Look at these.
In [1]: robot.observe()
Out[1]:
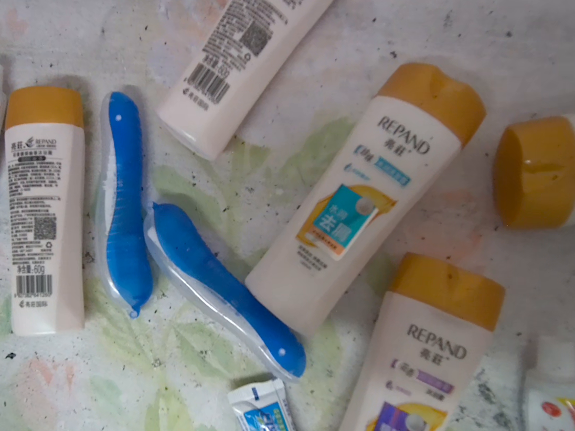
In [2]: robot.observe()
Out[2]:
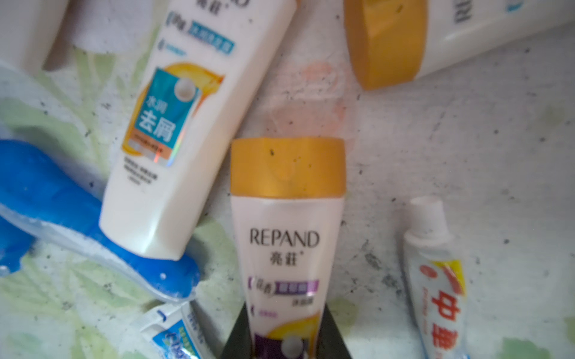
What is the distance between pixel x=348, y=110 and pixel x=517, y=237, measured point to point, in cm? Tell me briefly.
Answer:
The straight-line distance between pixel x=348, y=110 and pixel x=517, y=237 is 9.8 centimeters.
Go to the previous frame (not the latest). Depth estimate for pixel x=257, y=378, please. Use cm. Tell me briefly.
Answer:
Pixel x=257, y=378 has a depth from the camera of 17.8 centimeters.
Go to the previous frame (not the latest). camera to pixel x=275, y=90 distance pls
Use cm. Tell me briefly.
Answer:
The distance from the camera to pixel x=275, y=90 is 19.0 centimeters.
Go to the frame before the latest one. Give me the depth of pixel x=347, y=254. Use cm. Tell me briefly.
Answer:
The depth of pixel x=347, y=254 is 15.9 centimeters.
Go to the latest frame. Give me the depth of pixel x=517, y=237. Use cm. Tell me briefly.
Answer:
Looking through the camera, pixel x=517, y=237 is about 9.5 centimeters away.
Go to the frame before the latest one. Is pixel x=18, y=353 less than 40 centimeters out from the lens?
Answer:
yes
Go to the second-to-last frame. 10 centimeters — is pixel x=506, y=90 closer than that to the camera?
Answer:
no
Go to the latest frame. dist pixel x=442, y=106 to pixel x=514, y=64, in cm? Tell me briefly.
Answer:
Going straight from pixel x=442, y=106 to pixel x=514, y=64 covers 3.2 centimeters.
